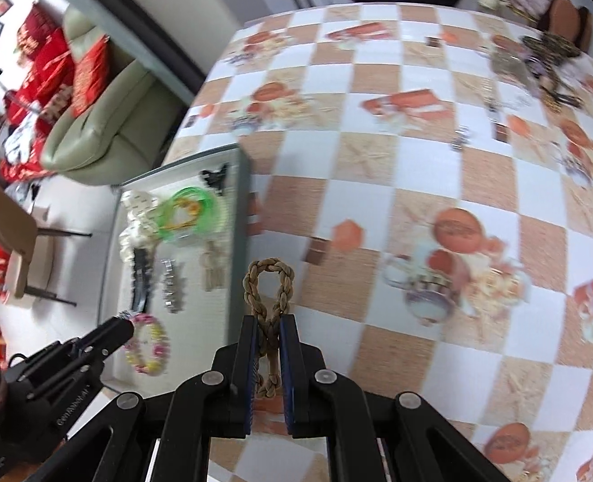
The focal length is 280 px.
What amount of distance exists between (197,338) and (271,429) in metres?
0.12

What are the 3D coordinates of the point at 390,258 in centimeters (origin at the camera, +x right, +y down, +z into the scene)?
(8.2, 1.5, 23.1)

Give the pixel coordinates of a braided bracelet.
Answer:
(269, 281)

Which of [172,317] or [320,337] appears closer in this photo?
[320,337]

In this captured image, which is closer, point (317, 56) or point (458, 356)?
point (458, 356)

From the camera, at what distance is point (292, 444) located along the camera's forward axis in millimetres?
202

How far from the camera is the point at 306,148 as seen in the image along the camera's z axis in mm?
296

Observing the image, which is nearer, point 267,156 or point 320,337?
point 320,337

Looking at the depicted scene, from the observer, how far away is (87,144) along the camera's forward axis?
0.77m

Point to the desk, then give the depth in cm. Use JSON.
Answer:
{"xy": [408, 164], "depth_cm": 25.1}

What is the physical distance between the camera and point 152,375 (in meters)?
0.26

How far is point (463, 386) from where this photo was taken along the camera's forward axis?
0.17 m

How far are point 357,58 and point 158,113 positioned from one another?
3.200ft

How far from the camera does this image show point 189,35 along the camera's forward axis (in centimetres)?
74.2

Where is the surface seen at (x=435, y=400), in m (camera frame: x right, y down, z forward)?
(0.119, 0.127, 0.179)

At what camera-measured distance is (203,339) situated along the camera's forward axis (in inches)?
10.25

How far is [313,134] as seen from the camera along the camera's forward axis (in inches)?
11.78

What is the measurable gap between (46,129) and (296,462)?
2077 mm

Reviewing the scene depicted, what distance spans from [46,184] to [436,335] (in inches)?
139.36
